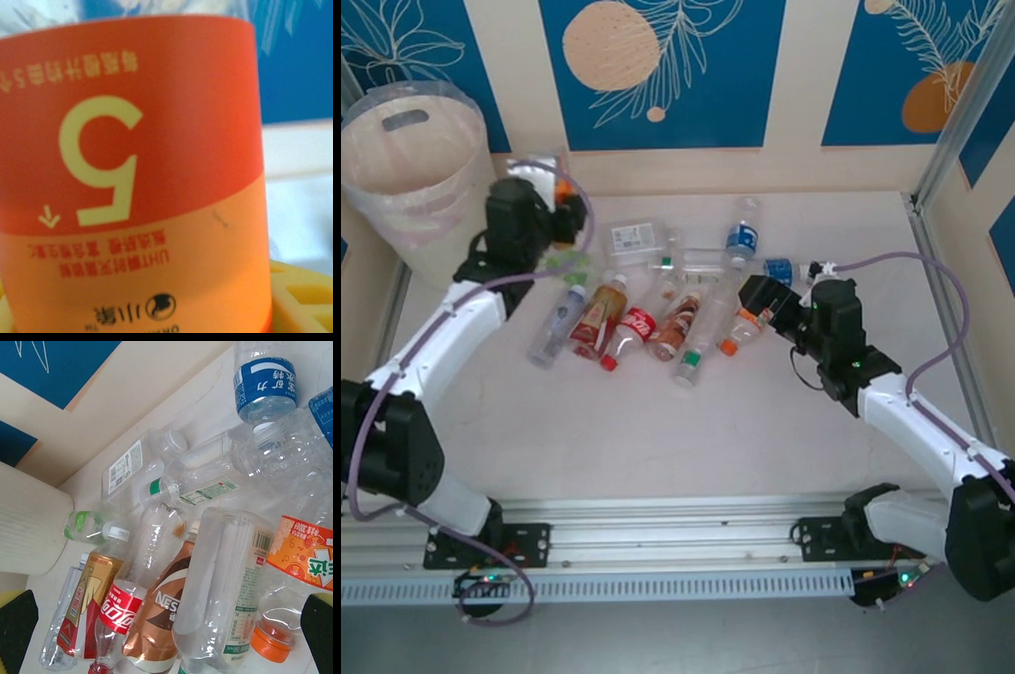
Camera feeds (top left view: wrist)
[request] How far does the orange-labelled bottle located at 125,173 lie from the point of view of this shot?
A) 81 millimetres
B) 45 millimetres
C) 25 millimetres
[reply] B) 45 millimetres
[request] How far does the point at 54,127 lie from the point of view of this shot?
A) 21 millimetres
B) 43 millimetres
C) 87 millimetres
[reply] B) 43 millimetres
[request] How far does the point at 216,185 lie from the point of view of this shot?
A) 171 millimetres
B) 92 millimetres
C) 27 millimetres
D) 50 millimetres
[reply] D) 50 millimetres
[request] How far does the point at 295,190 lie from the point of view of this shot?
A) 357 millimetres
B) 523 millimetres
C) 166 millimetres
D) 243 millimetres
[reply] B) 523 millimetres
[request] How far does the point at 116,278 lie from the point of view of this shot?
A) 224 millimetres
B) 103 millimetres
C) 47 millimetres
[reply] C) 47 millimetres
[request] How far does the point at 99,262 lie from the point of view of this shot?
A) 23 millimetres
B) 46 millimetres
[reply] B) 46 millimetres
